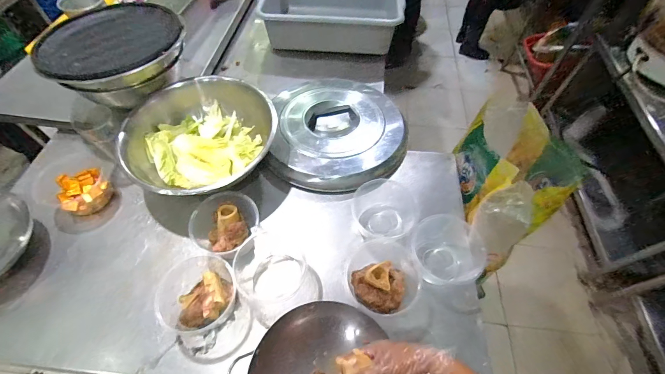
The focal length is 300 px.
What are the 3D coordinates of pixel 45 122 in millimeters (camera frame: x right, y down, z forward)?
(-853, -191, 898)

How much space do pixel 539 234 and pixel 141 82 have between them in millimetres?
1780

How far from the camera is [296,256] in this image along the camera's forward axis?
69.3cm

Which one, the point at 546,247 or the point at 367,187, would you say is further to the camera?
the point at 546,247

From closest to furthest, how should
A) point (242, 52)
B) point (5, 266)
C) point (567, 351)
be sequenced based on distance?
point (5, 266)
point (242, 52)
point (567, 351)

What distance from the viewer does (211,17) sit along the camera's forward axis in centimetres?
112.1

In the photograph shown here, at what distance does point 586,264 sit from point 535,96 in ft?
3.203

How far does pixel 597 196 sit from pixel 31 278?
211.8 cm

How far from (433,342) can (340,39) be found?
1.033 m

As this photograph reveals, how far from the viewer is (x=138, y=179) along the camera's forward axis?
660 millimetres

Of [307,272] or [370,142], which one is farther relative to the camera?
[370,142]

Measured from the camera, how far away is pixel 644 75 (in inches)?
47.14

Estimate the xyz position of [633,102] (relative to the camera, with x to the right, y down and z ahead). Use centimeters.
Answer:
(119.3, -33.4, 119.7)

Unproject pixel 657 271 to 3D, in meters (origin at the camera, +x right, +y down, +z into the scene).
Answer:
(1.163, 0.303, 1.081)

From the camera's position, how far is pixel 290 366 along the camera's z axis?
0.546 meters

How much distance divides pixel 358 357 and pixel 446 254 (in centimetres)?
33.2

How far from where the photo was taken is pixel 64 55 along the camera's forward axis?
718mm

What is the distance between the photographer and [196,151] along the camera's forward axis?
765 mm

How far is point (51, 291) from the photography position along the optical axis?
0.672 meters

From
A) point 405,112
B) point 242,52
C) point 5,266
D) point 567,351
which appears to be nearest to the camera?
point 5,266

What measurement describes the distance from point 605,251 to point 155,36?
1.847 metres

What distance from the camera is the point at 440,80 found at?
209.2 centimetres

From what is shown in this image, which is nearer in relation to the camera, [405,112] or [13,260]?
[13,260]
